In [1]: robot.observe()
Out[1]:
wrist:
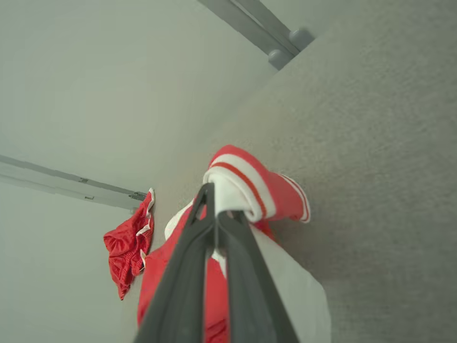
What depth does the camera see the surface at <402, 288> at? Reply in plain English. 6.2 in.
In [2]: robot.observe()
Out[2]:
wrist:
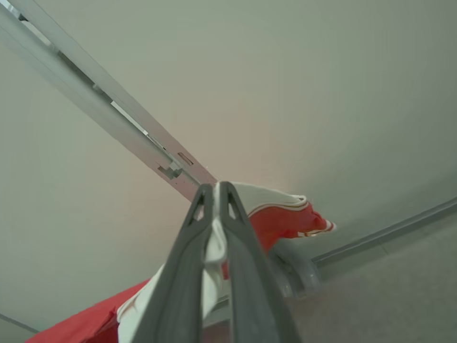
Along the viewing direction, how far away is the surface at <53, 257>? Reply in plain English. It's about 22.4 in away.
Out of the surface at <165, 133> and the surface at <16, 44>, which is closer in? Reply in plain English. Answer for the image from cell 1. The closer one is the surface at <16, 44>.
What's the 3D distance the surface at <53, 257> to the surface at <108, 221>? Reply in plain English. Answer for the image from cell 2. Around 9.1 in, point to point.
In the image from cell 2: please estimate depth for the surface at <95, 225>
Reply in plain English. It's about 20.1 in away.
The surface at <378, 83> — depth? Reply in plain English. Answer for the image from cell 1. The depth is 8.8 in.
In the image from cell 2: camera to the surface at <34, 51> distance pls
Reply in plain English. Around 12.9 in.
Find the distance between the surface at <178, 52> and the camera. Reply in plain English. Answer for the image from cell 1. 22.5 in from the camera.
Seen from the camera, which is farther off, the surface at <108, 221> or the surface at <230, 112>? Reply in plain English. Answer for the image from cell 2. My answer is the surface at <108, 221>.
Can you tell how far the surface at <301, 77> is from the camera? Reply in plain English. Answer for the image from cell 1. Maybe 12.3 in.
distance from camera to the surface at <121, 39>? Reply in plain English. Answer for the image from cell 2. Somewhere near 12.8 in.
